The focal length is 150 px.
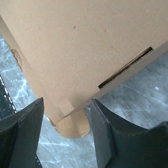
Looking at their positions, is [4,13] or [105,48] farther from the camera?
[4,13]

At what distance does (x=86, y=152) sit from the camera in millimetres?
244

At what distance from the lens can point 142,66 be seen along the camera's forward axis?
183 mm

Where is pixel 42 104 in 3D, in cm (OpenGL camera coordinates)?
(-4.0, -1.9, -14.5)

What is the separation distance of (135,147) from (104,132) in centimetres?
3.6

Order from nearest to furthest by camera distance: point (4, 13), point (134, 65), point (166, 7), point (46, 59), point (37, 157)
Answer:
point (166, 7) < point (134, 65) < point (46, 59) < point (4, 13) < point (37, 157)

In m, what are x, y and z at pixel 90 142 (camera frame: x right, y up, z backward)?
(0.010, -0.090, -0.238)

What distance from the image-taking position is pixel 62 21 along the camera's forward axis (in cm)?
16.8

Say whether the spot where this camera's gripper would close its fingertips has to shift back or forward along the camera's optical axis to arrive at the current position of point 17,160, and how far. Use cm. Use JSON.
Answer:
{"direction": "back", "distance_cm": 7.0}

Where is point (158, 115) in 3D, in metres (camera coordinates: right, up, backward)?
(0.091, -0.038, -0.193)

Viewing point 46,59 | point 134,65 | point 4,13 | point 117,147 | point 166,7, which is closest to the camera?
point 117,147

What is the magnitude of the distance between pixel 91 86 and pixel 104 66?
0.081 ft

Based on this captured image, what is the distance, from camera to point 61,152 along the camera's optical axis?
26.6cm

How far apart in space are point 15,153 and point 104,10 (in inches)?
5.47

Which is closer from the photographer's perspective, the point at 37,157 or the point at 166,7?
the point at 166,7

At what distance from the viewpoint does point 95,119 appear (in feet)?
0.395

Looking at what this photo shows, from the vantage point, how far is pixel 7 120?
86 millimetres

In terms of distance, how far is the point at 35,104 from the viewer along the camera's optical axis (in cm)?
12.2

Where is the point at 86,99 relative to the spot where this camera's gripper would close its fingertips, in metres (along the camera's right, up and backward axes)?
(0.020, 0.001, -0.015)

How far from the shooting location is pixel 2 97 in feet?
1.078

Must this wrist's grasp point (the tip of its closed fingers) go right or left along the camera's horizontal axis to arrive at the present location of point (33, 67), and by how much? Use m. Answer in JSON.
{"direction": "left", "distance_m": 0.050}

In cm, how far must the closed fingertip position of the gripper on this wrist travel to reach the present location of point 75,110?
4.0

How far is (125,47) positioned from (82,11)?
0.059m

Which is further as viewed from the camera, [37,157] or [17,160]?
[37,157]

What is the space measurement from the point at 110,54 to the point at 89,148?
0.161m

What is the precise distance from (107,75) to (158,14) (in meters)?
0.066

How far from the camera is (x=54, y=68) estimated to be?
17.8 cm
